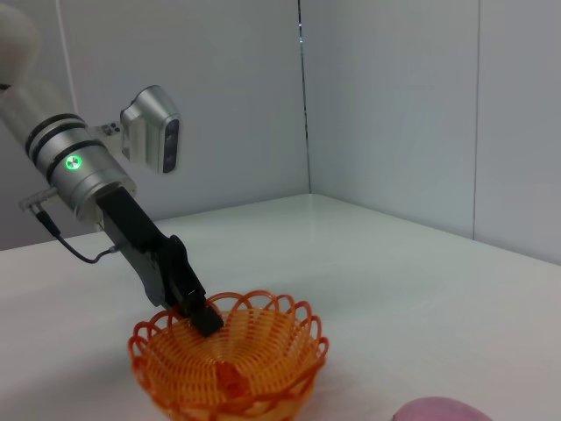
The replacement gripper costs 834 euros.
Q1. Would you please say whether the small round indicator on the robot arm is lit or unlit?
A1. It is lit.

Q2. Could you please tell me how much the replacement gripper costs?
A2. 834 euros

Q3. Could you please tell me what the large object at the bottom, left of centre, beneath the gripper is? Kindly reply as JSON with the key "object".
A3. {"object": "basket"}

Q4. At what distance from the camera does the basket at column 232, row 360 appear?
A4. Close to 39.3 centimeters.

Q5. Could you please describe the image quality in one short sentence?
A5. The image is slightly soft and grainy.

